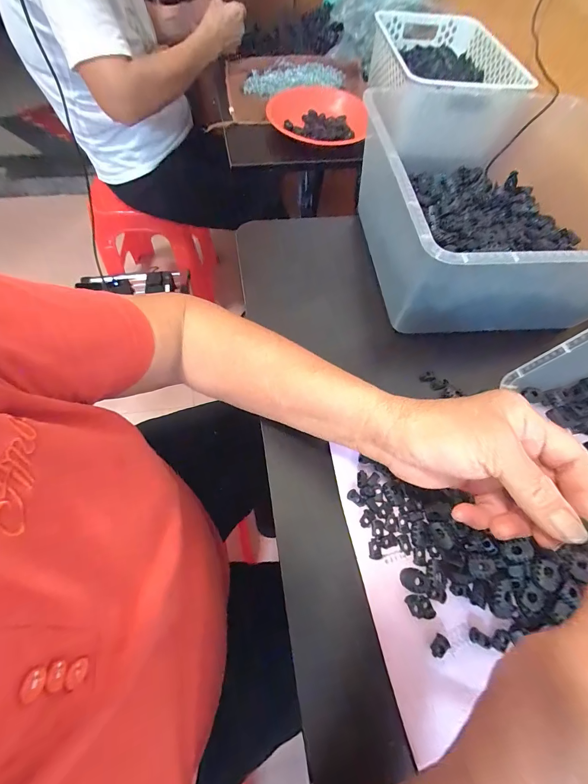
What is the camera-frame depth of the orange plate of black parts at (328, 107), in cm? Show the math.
Edges: (265, 111), (368, 120)
Real size across the view ~ 19.1 cm
Apparent size = sqrt((368 - 265)**2 + (120 - 111)**2) = 103 px
Focal length ~ 330 px
Distance = focal length * real size / apparent size = 330 * 19.1 / 103 = 61.2 cm
